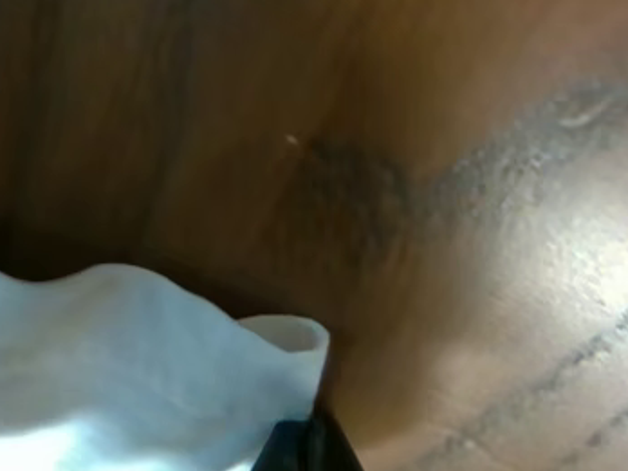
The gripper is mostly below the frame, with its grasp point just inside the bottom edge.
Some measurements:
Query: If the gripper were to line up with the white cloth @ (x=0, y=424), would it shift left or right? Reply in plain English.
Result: The white cloth @ (x=0, y=424) lies to the gripper's left.
